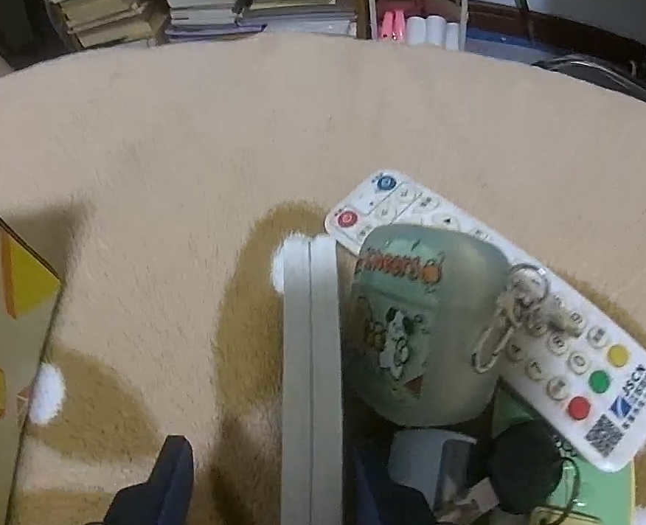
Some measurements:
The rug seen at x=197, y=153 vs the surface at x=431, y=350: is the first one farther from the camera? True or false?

True

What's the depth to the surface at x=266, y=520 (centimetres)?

Somewhere near 13.2 centimetres.

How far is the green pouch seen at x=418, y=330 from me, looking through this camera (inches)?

4.5 inches or so.

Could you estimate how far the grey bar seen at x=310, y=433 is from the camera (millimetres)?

Maybe 106 millimetres.

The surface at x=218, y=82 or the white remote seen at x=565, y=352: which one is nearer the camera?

I'd say the white remote seen at x=565, y=352.

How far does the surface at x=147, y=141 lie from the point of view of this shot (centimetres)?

About 23.8 centimetres from the camera.

